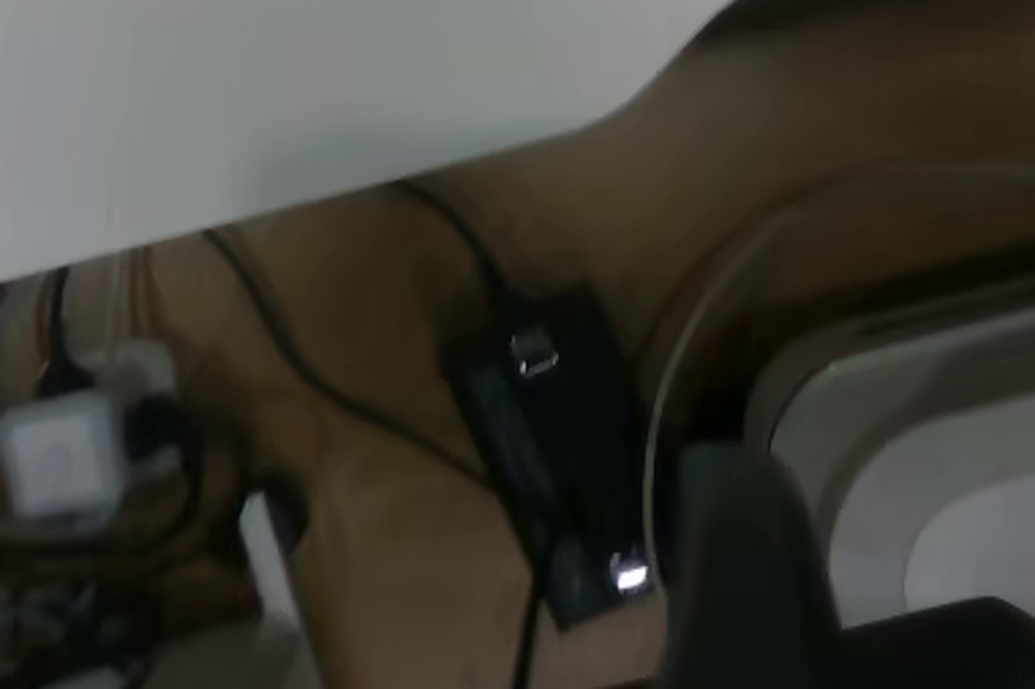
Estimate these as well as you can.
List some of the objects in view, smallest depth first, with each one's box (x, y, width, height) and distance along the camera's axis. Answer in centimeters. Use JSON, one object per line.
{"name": "black cable", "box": [392, 180, 136, 136], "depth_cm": 95.3}
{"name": "black cable", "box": [202, 229, 288, 261], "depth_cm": 95.6}

